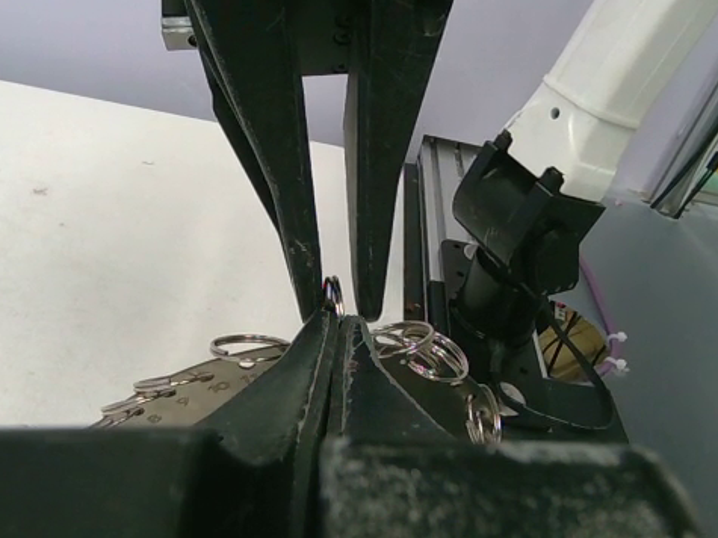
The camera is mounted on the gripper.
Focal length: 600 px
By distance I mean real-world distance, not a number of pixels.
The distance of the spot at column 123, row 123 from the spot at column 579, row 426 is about 51.5 centimetres.
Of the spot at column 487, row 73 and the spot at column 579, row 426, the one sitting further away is the spot at column 487, row 73.
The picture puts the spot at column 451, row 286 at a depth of 49.3 centimetres.
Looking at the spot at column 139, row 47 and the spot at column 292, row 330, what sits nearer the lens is the spot at column 292, row 330.
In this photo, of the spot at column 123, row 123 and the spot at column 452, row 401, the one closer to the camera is the spot at column 452, row 401.
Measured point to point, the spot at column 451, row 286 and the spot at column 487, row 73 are 28.9 centimetres apart.
